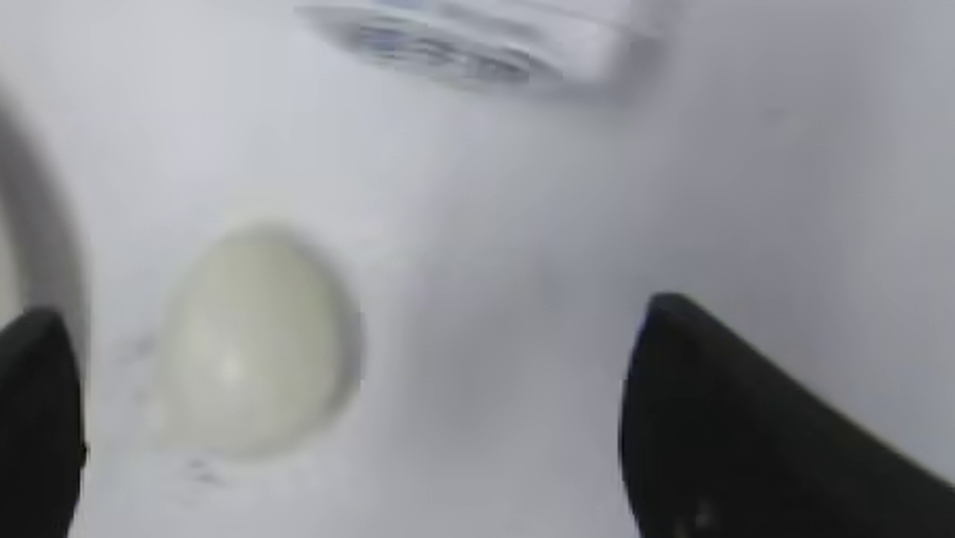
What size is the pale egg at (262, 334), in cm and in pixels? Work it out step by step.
True size ≈ 6.0 cm
Opposite edges: (232, 459), (288, 234)
Apparent size = sqrt((288 - 232)^2 + (459 - 234)^2) = 232 px
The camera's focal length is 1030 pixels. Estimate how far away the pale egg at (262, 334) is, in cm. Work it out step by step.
Depth = focal length * true size / apparent size = 1030 * 6.0 / 232 = 26.6 cm
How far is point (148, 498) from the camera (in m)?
0.299
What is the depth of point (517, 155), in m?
0.280
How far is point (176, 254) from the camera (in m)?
0.293
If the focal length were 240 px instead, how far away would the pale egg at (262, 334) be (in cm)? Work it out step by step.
Depth = focal length * true size / apparent size = 240 * 6.0 / 232 = 6.2 cm
